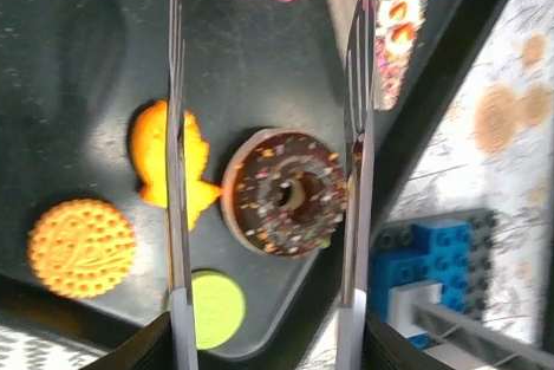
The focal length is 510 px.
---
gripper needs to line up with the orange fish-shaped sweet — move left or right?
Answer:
Left
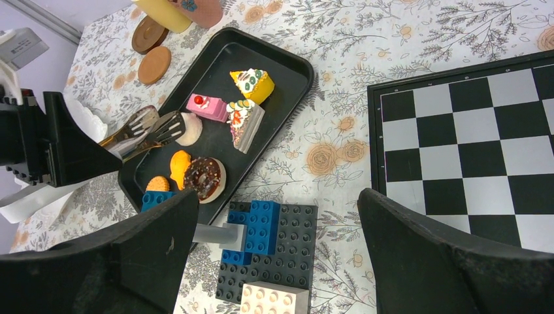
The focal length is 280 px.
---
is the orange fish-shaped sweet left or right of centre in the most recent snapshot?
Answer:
Left
